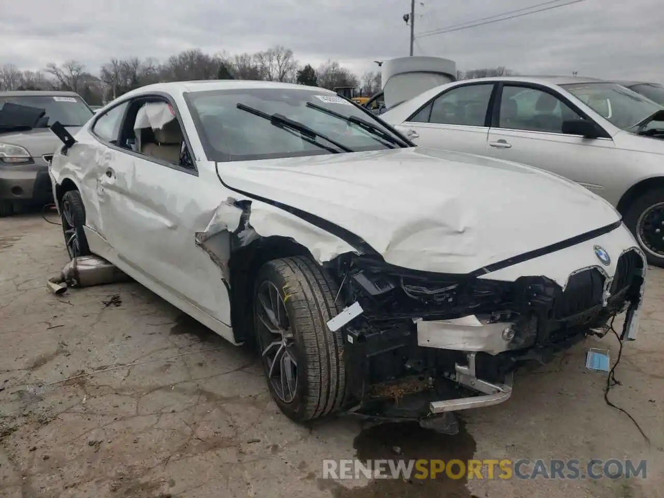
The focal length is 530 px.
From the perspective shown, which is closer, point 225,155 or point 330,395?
point 330,395

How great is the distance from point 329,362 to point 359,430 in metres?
0.48

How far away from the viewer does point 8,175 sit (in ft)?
22.0

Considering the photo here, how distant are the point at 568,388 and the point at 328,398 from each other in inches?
53.3

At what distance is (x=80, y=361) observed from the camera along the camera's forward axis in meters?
3.09

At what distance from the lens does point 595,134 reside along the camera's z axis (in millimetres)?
4457

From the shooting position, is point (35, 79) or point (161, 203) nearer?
point (161, 203)

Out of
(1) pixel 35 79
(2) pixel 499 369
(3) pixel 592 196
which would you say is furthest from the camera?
(1) pixel 35 79

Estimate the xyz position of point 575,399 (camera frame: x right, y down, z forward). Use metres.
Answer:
(1.21, 0.75, 2.64)

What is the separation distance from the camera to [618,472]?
214 cm

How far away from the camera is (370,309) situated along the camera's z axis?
2004 millimetres

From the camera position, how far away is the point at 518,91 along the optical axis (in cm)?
505

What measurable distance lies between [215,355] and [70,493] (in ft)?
3.84

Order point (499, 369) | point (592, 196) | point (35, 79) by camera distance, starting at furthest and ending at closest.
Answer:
point (35, 79), point (592, 196), point (499, 369)

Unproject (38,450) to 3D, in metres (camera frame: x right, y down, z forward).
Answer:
(-1.28, 0.88, 2.31)

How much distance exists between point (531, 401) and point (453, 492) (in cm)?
80

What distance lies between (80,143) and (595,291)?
390 centimetres

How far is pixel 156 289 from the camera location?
10.9 feet

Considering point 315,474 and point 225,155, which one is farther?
point 225,155

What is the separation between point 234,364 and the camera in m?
3.03

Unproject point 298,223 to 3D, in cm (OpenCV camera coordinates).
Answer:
(-14, -11, 222)

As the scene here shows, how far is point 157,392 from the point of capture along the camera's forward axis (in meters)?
2.74

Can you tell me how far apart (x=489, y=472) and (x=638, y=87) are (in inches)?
203
